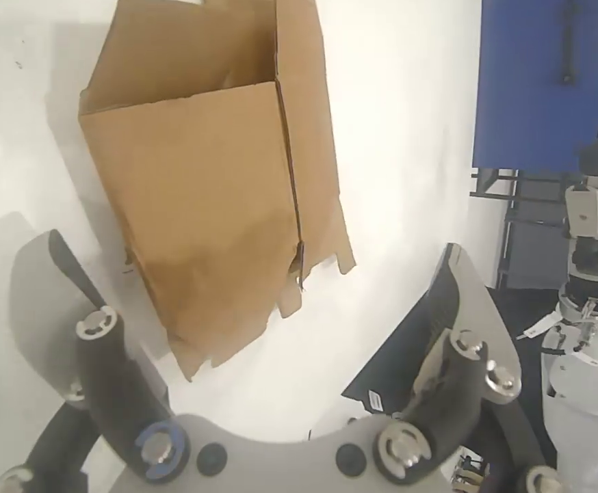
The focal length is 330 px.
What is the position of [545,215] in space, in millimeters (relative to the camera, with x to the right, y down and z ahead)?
(2929, -371, 3883)

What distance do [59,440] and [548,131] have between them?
2.131ft

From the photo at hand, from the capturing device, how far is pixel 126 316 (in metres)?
0.141

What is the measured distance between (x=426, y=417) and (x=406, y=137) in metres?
0.299

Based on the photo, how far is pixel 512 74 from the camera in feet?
1.583

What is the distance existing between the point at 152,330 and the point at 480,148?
1.937 ft

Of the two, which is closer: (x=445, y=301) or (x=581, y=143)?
(x=445, y=301)

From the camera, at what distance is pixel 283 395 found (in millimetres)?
246

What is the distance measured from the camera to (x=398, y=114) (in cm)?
29.7

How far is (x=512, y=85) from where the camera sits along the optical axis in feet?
1.603

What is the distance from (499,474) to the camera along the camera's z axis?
72 mm

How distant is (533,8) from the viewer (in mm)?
437

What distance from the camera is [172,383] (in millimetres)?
167

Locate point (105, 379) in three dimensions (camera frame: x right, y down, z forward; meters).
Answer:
(-0.040, 0.028, 0.066)

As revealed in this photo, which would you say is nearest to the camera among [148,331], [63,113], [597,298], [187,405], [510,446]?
[510,446]

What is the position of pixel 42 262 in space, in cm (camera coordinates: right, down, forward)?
(-7.3, 0.5, 8.8)

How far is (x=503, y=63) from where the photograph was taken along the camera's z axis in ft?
1.582

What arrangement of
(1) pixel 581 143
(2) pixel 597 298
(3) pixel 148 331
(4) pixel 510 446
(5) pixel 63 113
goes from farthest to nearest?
(1) pixel 581 143 > (2) pixel 597 298 > (3) pixel 148 331 > (5) pixel 63 113 > (4) pixel 510 446

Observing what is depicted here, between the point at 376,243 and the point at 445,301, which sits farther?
the point at 376,243

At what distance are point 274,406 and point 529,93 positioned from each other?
1.844ft

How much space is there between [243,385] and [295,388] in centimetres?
6.1
